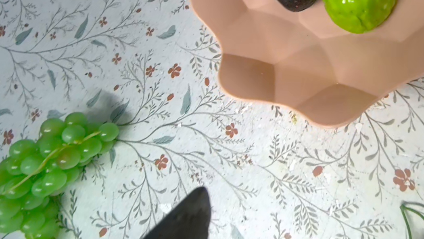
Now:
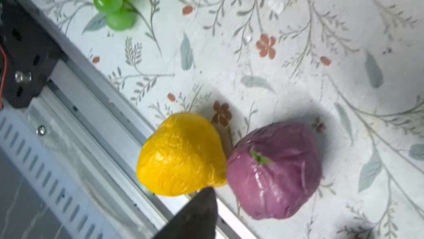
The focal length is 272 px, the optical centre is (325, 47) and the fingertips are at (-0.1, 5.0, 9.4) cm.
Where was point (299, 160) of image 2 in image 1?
out of view
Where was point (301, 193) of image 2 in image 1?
out of view
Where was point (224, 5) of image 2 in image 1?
[129, 219]
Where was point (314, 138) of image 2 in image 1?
out of view
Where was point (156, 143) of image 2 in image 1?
out of view
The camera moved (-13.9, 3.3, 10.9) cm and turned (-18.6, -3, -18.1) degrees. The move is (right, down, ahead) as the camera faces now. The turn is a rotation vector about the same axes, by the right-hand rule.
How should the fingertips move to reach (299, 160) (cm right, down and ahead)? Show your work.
Match in image 1: out of view, so can't triangulate
Depth by eye ≈ 16.0 cm
Right of the camera ≈ -1.5 cm
Down from the camera ≈ 6.2 cm
From the fingertips = (right, down, depth) − fingertips = (-1.5, 6.2, 16.0) − (-0.1, 5.0, 9.4) = (-1.4, 1.2, 6.6) cm
If I closed now, would that point be between the fingertips? no
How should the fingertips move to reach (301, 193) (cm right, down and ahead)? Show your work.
Match in image 1: out of view, so can't triangulate
Depth by eye ≈ 15.8 cm
Right of the camera ≈ -1.4 cm
Down from the camera ≈ 7.9 cm
From the fingertips = (right, down, depth) − fingertips = (-1.4, 7.9, 15.8) − (-0.1, 5.0, 9.4) = (-1.3, 2.9, 6.4) cm
If I closed now, would that point be between the fingertips? no
